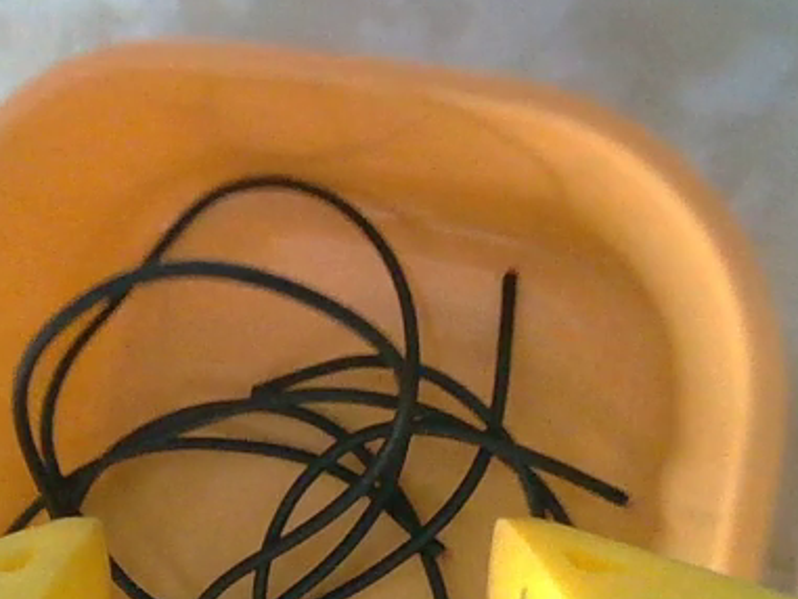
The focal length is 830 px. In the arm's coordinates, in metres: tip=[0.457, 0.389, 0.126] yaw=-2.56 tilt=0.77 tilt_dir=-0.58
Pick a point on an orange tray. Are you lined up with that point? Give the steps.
Orange tray: at (644, 361)
Where the gripper would land, going straight down: (450, 508)
Gap right in the picture ≈ 0.041 m
Gap up in the picture ≈ 0.030 m
Picture right, in the arm's axes = (cos(yaw), sin(yaw)) = (cos(-2.56), sin(-2.56)) = (-0.836, -0.549)
Picture up, in the arm's axes = (-sin(yaw), cos(yaw)) = (0.549, -0.836)
Move = gap right · picture right + gap up · picture up = 0.041 · (-0.836, -0.549) + 0.030 · (0.549, -0.836) = (-0.018, -0.048) m
Target = tip + move = (0.457, 0.389) + (-0.018, -0.048) = (0.439, 0.341) m
Length of the move = √((-0.018)² + (-0.048)²) = 0.051 m
Lined up (within 0.02 m)? 0.051 ≥ 0.02, so no
